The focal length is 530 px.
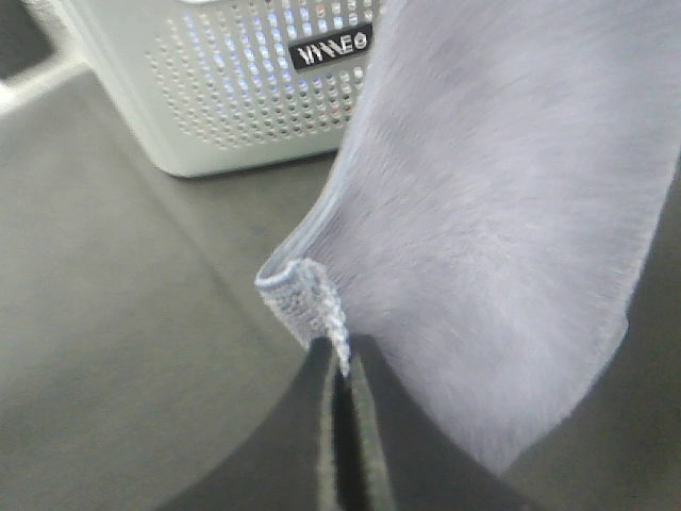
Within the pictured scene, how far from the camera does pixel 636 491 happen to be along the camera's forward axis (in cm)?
24.3

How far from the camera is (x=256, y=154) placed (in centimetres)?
38.8

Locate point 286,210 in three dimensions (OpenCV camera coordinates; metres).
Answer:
(-0.038, -0.019, 0.376)

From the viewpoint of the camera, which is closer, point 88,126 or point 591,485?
point 591,485

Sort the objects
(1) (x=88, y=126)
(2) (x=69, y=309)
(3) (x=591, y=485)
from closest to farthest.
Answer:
1. (3) (x=591, y=485)
2. (2) (x=69, y=309)
3. (1) (x=88, y=126)

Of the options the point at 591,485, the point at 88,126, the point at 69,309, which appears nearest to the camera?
the point at 591,485

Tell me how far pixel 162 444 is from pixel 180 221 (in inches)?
6.07

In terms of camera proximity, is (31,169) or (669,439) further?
(31,169)

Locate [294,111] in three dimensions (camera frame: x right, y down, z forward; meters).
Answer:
(-0.031, -0.084, 0.357)

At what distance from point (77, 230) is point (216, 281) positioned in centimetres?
12.1

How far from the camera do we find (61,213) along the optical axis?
39.9 cm

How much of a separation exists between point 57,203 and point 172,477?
0.233 meters

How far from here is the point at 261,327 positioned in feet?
1.059

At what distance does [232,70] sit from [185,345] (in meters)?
0.170

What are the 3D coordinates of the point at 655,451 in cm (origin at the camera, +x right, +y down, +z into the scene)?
(14.7, 10.0, 25.1)

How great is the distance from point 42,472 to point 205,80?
0.242m

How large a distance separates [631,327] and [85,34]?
1.128 ft

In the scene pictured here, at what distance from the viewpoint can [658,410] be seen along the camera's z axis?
10.25 inches

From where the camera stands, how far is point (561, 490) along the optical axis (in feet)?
0.806

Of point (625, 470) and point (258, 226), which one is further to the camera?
point (258, 226)

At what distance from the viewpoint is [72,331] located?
340 mm

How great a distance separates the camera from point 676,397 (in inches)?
10.34

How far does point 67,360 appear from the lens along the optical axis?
32.8 cm
